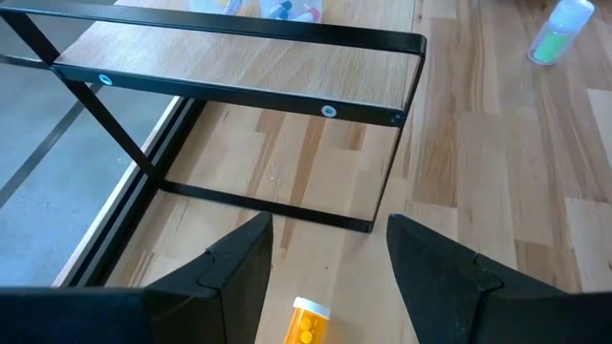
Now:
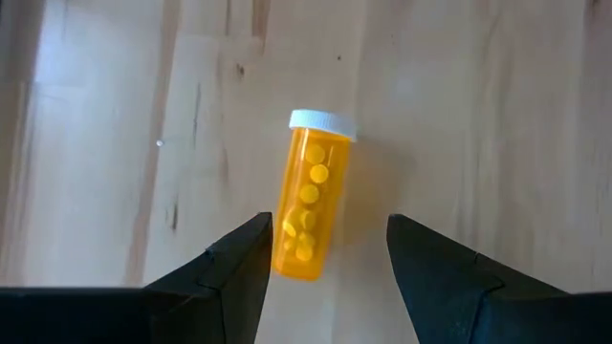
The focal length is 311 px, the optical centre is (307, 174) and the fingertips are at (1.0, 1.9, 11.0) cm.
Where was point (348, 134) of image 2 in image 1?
[325, 315]
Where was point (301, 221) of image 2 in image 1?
out of view
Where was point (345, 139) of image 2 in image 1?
[323, 318]
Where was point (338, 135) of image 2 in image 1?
[319, 315]
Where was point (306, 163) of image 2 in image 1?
[299, 330]
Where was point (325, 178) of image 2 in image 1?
[309, 340]
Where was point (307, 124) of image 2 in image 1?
[303, 306]
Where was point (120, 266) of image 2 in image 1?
out of view
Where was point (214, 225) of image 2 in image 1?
out of view
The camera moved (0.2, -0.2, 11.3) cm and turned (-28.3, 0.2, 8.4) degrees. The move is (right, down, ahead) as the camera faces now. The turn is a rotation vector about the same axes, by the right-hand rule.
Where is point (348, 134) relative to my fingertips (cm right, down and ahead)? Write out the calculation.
Same point in image 1: (325, 315)
Lens distortion: small
With the camera's turn undone = (325, 315) rotated by (28.3, -0.2, -8.4) degrees = (330, 150)
Disparity in x = 330 - 348 = -18 px
Pixels from centre = 330 - 307 = 23 px
Depth = (focal length * move right - pixels from centre * move ahead) / disparity = (311 * 0.2 - 23 * 11.3) / (-18) = (62.2 - 259.9) / (-18) = -197.7 / (-18) = 11.0 cm
Right of the camera = (x - centre x) * depth / focal length = (348 - 307) * 11.0 / 311 = 1.5 cm
Down from the camera = (y - centre y) * depth / focal length = (134 - 174) * 11.0 / 311 = -1.4 cm
Offset = (right, down, depth) - fingertips = (1.5, -1.4, 11.0) - (1.0, 1.9, 11.0) = (0.5, -3.3, 0.0) cm
Between the fingers? no
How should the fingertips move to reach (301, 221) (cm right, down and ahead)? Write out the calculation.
Same point in image 1: out of view, so can't triangulate
Estimated depth ~ 11.9 cm
Right of the camera = (x - centre x) * depth / focal length = (301 - 307) * 11.9 / 311 = -0.2 cm
Down from the camera = (y - centre y) * depth / focal length = (221 - 174) * 11.9 / 311 = 1.8 cm
Offset = (right, down, depth) - fingertips = (-0.2, 1.8, 11.9) - (1.0, 1.9, 11.0) = (-1.2, -0.1, 0.9) cm
Between the fingers? maybe
